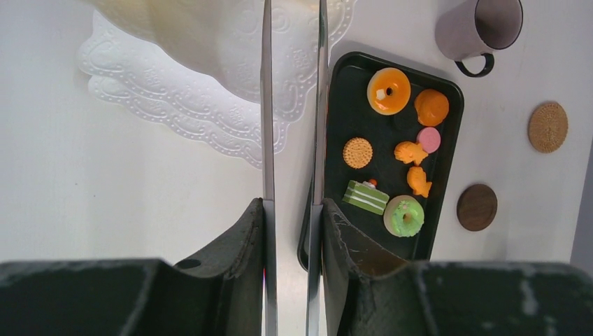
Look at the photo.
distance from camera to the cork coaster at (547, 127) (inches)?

Roughly 22.9 inches.

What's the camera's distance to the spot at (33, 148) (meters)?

Roughly 0.369 meters.

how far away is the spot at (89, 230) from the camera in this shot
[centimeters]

Roughly 39.5 centimeters.

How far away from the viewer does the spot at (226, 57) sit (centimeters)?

Roughly 17.7 centimeters.

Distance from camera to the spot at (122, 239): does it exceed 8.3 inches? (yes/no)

Yes.

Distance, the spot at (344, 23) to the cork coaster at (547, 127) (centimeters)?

Roughly 59.9 centimeters.

